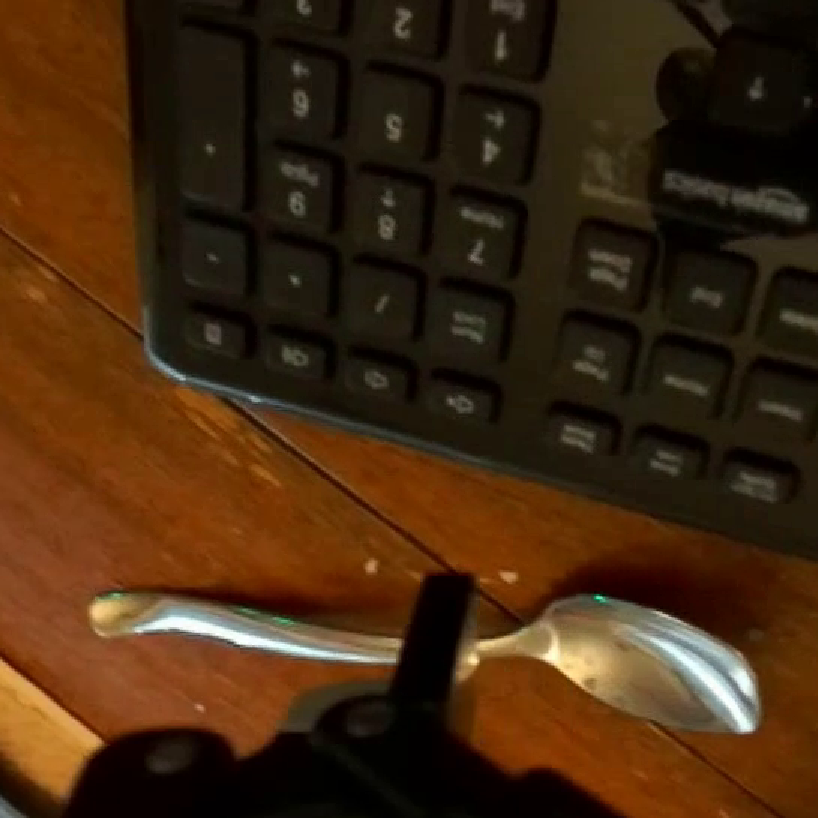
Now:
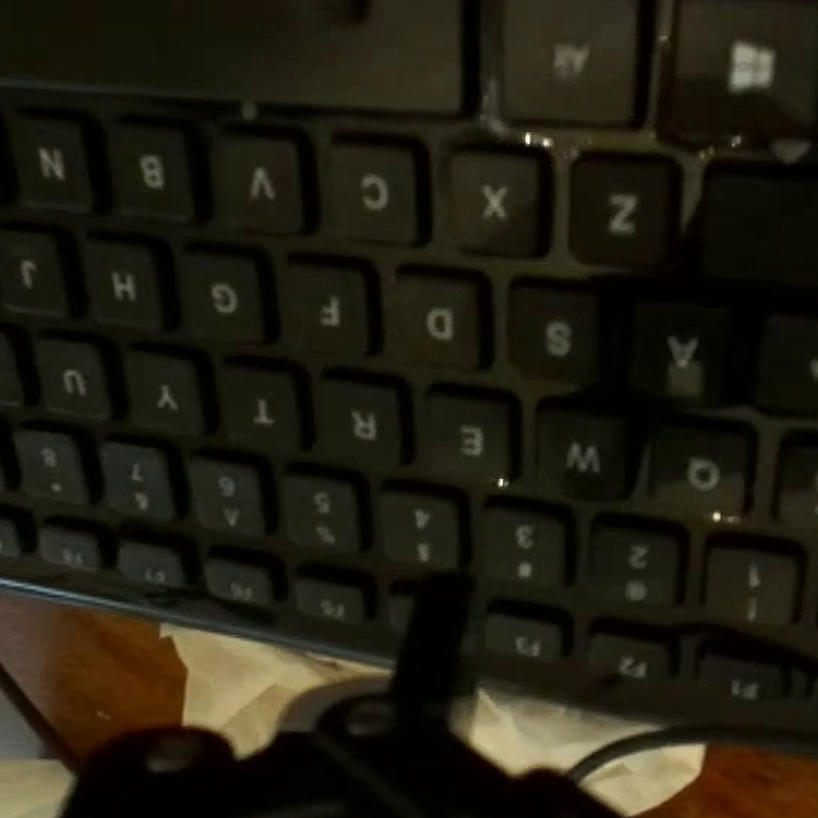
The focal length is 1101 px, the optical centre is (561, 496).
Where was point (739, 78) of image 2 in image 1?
out of view
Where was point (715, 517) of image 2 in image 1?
out of view
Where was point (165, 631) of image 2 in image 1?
out of view
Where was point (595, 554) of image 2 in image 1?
moved
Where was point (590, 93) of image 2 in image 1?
out of view
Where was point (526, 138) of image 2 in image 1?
out of view
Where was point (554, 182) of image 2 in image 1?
out of view
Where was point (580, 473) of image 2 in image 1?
moved
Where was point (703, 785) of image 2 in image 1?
out of view
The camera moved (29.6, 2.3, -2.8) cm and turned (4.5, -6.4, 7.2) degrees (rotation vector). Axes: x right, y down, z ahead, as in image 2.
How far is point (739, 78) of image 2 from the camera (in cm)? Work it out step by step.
In image 1: out of view, so can't triangulate
Depth ≈ 13.9 cm
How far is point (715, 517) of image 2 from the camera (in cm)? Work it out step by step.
In image 1: out of view, so can't triangulate
Depth ≈ 17.2 cm
